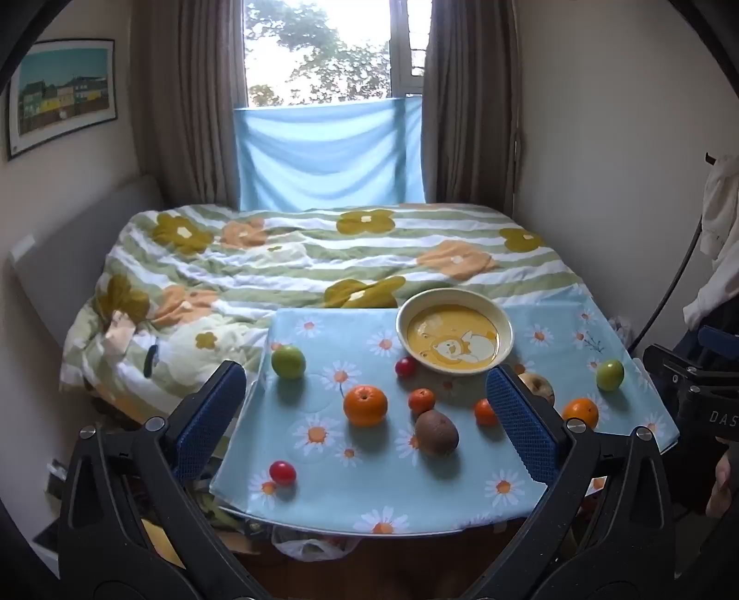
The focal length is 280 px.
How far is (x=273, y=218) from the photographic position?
50.95 inches

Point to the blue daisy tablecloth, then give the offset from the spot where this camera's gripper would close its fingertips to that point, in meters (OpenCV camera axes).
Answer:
[393, 489], offset (0.031, 0.210, 0.138)

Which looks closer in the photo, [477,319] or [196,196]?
[477,319]

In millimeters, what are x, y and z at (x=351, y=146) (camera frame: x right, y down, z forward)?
(-91, -793, 1532)

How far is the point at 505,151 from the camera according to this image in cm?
138.3

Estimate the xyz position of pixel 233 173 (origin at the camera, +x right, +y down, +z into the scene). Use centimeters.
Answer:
(-79.5, -64.2, 146.6)

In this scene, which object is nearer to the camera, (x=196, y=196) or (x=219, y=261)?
(x=219, y=261)

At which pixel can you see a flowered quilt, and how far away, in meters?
(324, 259), 1.070 meters

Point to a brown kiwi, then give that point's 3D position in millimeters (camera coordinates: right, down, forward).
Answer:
(437,433), at (83, 180, 297)

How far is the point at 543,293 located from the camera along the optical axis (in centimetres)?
79.8

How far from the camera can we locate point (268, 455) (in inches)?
12.03

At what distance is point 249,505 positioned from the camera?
23.9 centimetres

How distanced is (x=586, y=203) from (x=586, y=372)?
91.2 centimetres

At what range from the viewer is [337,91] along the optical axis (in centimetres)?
138.1

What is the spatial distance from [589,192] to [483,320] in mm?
922

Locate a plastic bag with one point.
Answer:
[305, 547]

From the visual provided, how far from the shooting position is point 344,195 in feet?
5.505

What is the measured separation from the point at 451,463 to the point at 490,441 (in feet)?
0.205

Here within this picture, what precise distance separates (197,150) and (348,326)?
1.414 meters

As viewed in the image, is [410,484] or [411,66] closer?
[410,484]

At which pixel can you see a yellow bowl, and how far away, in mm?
(455, 330), 477 mm

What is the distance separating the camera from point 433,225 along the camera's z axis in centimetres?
123.3
